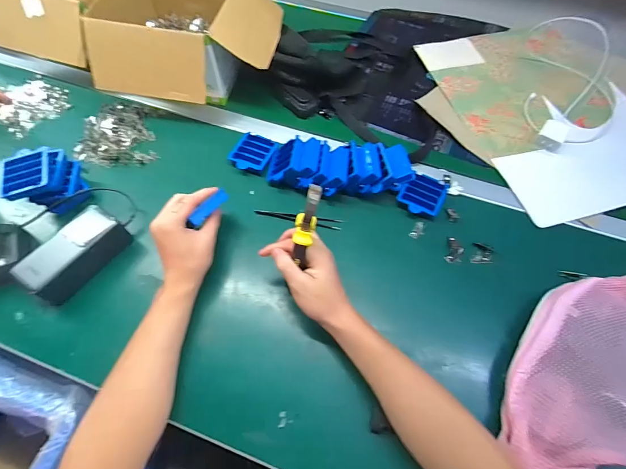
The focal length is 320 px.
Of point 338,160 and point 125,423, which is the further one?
point 338,160

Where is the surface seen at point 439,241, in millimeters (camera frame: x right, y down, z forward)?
(190, 10, 483)

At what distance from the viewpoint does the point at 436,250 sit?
483 mm

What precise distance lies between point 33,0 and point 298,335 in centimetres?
73.0

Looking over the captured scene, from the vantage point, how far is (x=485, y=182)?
0.540 metres

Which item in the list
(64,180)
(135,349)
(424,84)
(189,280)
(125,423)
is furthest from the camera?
(424,84)

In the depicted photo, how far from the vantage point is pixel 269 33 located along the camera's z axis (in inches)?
23.46

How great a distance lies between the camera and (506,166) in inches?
35.87

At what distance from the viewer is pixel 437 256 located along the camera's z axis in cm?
48.1

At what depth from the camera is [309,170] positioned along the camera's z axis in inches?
19.53

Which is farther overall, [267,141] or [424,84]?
[424,84]

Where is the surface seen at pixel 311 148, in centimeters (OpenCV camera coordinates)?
(-0.2, -13.6, 51.6)

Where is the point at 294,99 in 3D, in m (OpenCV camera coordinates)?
(-0.035, -0.253, 0.609)

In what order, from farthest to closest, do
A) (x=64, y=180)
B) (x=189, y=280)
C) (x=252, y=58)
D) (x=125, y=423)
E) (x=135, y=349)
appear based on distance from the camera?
(x=252, y=58) → (x=64, y=180) → (x=189, y=280) → (x=135, y=349) → (x=125, y=423)

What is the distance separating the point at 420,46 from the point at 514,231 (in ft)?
1.497

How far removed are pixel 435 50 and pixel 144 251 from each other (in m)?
0.695

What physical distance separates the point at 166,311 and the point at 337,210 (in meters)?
0.295

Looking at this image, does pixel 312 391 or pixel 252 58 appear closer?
pixel 312 391

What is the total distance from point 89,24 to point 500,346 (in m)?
0.753

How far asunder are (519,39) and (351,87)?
41.7cm

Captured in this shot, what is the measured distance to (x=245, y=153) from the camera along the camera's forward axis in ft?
1.814

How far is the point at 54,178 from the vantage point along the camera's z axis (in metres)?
0.482

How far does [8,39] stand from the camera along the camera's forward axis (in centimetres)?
63.9
